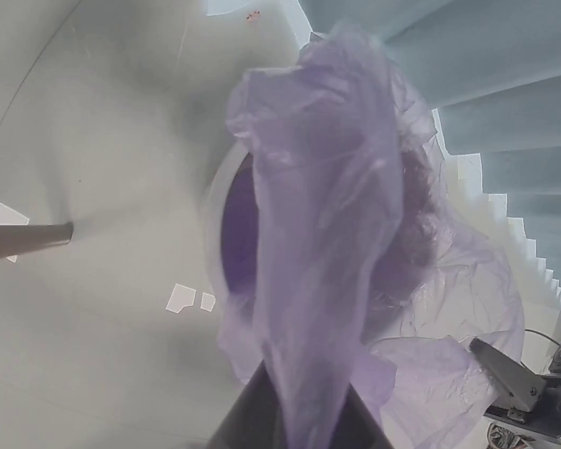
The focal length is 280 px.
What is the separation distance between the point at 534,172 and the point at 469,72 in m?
0.35

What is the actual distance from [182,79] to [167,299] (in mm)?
324

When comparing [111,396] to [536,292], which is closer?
[111,396]

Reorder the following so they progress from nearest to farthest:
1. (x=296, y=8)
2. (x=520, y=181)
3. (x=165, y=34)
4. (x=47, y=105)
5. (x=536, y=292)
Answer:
(x=47, y=105) → (x=165, y=34) → (x=296, y=8) → (x=520, y=181) → (x=536, y=292)

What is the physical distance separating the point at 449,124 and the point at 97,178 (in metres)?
0.66

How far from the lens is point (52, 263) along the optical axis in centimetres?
31.6

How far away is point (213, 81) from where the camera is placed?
1.254 feet

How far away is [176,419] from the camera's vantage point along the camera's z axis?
39.5cm

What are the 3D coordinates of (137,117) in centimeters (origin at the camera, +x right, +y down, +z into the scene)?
(-20.3, -14.6, 34.6)

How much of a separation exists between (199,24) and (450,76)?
16.27 inches

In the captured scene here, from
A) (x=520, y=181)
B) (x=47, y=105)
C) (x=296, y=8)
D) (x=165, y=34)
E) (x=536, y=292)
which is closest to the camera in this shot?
(x=47, y=105)

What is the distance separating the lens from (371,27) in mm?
343

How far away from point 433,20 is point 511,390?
1.657 ft

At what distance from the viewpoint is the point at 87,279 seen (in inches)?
13.28

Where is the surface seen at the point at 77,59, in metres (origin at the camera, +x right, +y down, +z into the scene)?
(-0.293, -0.227, 0.299)

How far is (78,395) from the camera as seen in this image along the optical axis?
33.4cm

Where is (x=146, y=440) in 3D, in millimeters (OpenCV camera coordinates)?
(-230, 370, 376)

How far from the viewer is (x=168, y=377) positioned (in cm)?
38.9

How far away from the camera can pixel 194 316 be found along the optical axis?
40.1 cm

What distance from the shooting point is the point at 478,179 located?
2.154ft

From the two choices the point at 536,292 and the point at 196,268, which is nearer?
the point at 196,268

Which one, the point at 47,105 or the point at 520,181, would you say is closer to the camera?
the point at 47,105

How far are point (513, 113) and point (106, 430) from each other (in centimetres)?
89.4
